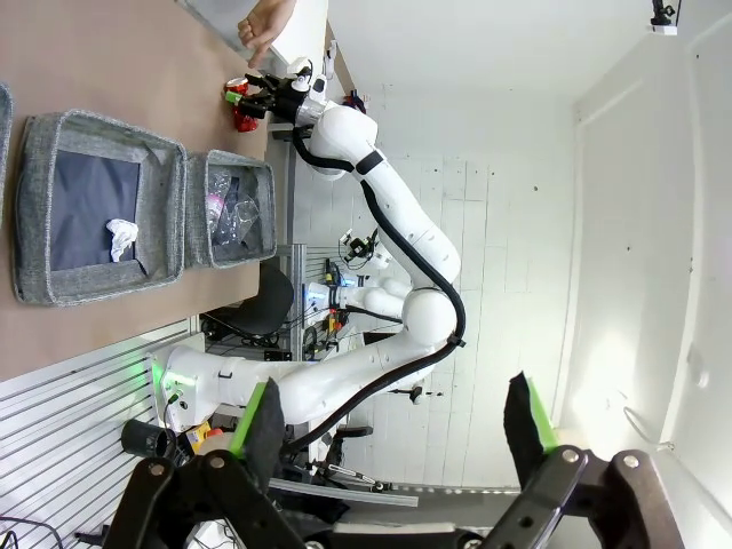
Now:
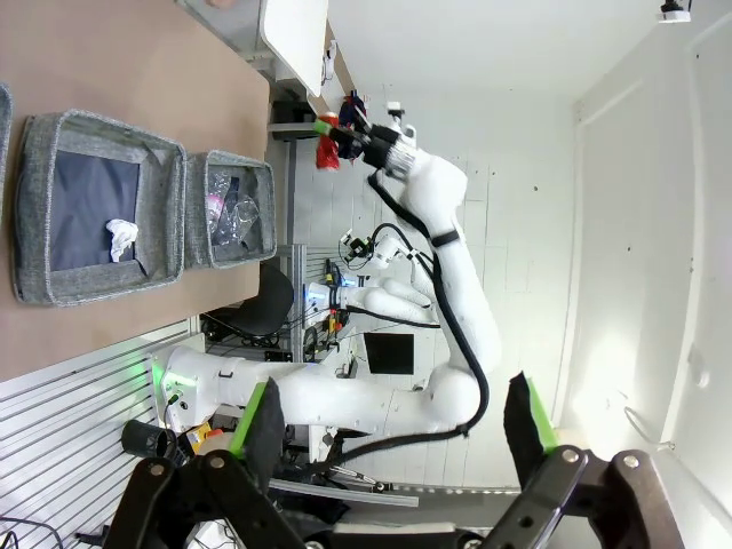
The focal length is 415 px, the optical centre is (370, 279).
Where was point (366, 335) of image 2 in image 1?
[365, 335]
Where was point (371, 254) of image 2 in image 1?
[370, 254]
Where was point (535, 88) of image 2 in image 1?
[535, 88]
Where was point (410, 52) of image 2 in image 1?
[409, 51]
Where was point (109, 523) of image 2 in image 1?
[108, 522]
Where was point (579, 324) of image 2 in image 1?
[578, 324]
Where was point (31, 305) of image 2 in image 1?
[31, 305]
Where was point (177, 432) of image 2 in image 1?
[177, 432]
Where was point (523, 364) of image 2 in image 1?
[522, 364]
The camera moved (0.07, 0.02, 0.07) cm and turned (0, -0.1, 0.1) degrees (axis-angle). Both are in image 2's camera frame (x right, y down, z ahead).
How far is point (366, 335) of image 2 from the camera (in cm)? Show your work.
In image 1: (365, 335)
Lens distortion: small
Without the rotation = (365, 335) rotated by (0, 0.1, -0.1) degrees = (366, 335)
Disparity in x = 366 - 366 = 0 px, too small to triangulate
Depth by eye ≈ 306.2 cm
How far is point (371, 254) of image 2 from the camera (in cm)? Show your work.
In image 1: (370, 254)
Lens distortion: small
Without the rotation = (370, 254) rotated by (0, 0.1, -0.1) degrees = (371, 254)
Disparity in x = 371 - 371 = 0 px, too small to triangulate
Depth by eye ≈ 197.9 cm
